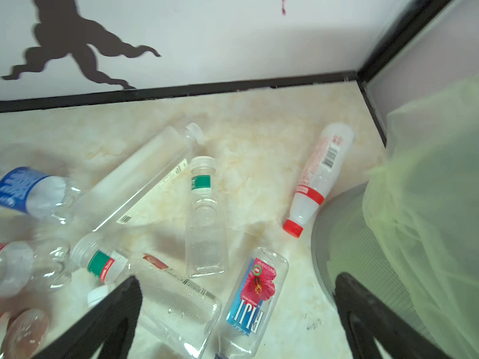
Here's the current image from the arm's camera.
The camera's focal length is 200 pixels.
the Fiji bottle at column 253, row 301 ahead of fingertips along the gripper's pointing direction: 9.9 cm
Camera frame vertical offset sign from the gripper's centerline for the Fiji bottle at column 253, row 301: down
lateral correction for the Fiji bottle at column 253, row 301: right
